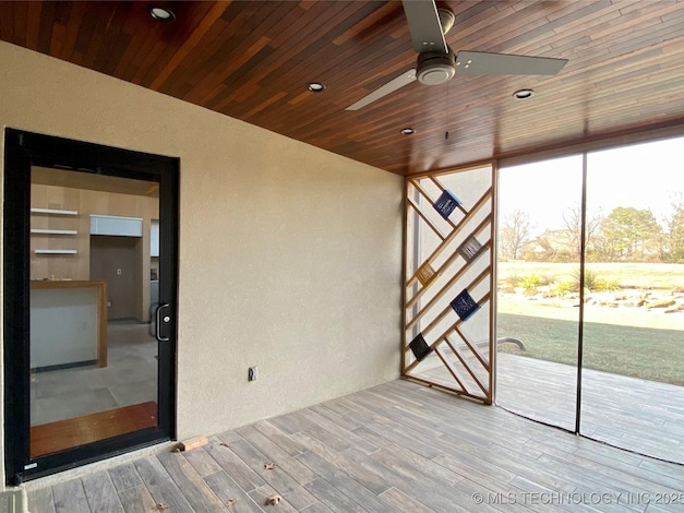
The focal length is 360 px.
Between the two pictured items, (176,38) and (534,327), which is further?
(534,327)

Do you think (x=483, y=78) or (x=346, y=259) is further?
(x=346, y=259)

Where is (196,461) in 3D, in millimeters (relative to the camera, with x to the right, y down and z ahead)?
(-1106, 1558, 2749)

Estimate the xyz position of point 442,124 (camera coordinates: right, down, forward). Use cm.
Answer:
(84, -111, 304)

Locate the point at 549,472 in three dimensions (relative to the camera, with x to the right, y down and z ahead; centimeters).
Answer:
(153, 159, 268)

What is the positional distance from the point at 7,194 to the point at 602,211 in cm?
543

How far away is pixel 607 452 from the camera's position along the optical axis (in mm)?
2982

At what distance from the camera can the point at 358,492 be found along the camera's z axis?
243 centimetres

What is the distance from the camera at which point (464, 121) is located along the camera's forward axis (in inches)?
116

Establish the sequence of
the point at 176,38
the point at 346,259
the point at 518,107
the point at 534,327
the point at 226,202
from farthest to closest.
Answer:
the point at 534,327
the point at 346,259
the point at 226,202
the point at 518,107
the point at 176,38

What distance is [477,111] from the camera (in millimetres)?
2759

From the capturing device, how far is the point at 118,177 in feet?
9.05

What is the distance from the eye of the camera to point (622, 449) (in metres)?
3.04

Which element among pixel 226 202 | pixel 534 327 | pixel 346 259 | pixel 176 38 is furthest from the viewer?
pixel 534 327

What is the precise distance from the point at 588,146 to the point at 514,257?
195cm

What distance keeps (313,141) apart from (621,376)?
16.6ft

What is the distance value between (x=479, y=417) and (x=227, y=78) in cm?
374

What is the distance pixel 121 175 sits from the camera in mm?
2767

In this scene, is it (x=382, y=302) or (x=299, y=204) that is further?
(x=382, y=302)

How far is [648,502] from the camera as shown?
2.34m

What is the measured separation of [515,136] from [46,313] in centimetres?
399

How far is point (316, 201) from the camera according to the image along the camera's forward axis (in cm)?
387

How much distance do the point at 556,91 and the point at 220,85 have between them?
2.31 meters
